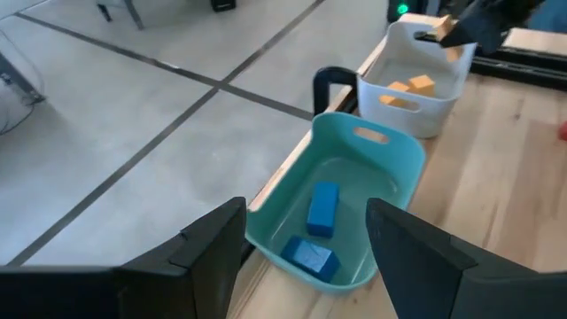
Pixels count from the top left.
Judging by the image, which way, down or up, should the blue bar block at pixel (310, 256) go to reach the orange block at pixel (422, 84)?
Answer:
up
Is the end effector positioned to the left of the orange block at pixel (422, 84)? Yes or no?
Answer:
yes
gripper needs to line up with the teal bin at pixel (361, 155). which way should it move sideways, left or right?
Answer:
right
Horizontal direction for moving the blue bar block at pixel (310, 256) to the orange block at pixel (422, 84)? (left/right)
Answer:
right
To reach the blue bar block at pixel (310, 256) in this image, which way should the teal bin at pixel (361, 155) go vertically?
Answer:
down
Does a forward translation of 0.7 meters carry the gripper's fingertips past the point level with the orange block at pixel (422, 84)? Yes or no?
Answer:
yes
